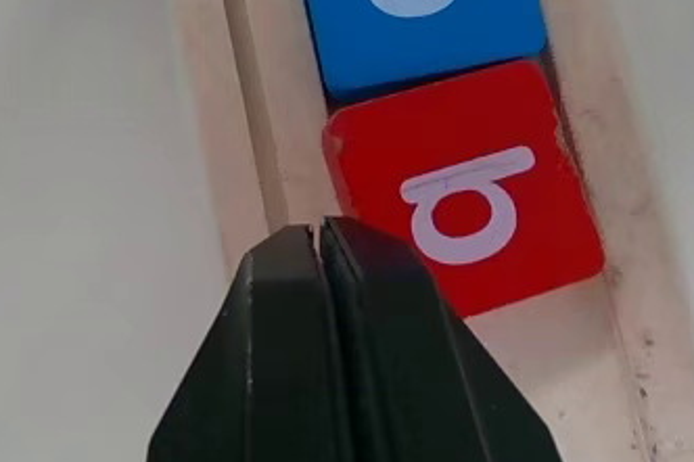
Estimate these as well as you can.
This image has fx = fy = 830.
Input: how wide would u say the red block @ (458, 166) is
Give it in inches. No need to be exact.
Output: 1 in
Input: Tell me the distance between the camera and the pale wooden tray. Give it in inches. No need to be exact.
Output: 4 in
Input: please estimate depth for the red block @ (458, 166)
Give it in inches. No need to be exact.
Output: 4 in
